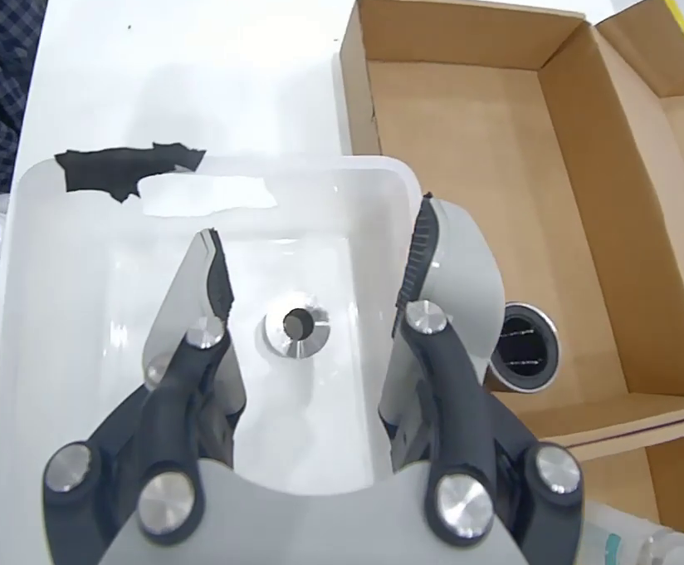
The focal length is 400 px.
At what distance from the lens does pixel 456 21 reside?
0.294 m

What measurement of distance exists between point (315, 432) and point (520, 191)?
25.2 centimetres

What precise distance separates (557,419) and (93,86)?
41.2 cm

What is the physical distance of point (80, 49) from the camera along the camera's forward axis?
0.918 ft

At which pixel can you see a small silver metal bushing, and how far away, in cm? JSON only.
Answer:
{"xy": [298, 327], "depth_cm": 23.4}

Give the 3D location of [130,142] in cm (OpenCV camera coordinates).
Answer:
(-15.8, -10.3, 27.8)

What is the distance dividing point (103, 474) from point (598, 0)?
0.602 m

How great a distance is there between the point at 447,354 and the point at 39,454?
0.256 meters

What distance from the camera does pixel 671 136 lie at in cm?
40.5

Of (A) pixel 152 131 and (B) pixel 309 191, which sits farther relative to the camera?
(A) pixel 152 131

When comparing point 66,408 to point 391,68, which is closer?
point 66,408

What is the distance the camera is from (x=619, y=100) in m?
0.294

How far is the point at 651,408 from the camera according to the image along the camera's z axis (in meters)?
0.264

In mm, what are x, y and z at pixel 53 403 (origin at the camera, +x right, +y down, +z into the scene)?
(-171, 72, 235)

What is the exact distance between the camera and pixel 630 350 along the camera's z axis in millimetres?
313

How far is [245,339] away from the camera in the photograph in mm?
269

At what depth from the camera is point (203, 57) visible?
11.81 inches

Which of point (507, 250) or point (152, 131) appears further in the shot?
point (507, 250)
